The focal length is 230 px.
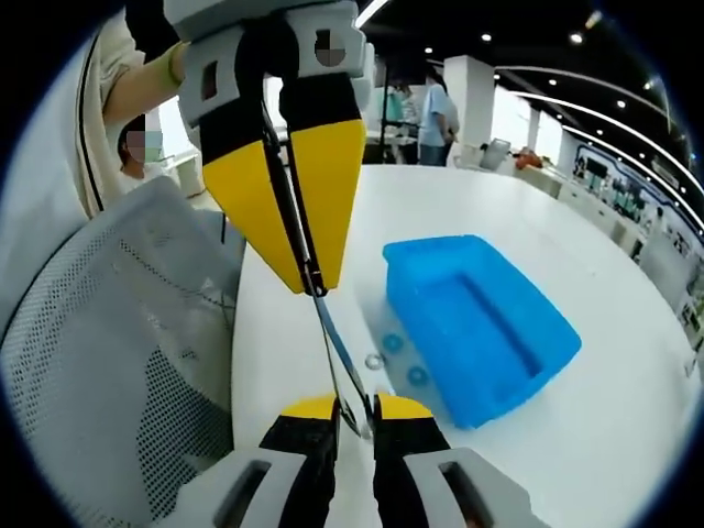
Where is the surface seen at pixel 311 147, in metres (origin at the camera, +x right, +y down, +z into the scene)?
(-0.011, -0.035, 0.053)

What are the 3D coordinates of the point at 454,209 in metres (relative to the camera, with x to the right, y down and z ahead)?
(0.203, -0.146, 0.429)

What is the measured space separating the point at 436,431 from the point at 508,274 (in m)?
0.186

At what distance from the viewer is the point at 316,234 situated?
5.9 cm

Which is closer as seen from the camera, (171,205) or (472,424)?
(472,424)

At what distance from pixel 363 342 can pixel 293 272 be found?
0.143 m

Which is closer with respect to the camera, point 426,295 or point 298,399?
point 298,399

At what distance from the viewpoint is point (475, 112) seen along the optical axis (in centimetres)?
264.4

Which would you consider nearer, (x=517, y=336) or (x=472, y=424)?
(x=472, y=424)

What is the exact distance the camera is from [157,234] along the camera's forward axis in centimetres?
16.4

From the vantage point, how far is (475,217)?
41.0cm

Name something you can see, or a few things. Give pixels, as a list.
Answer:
- tweezers (334, 347)

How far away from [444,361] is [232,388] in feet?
0.525

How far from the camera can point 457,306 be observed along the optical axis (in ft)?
0.722

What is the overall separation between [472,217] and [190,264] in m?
0.467

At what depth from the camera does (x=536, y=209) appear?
0.519 metres

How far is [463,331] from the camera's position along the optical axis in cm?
19.6

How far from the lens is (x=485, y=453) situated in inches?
4.35
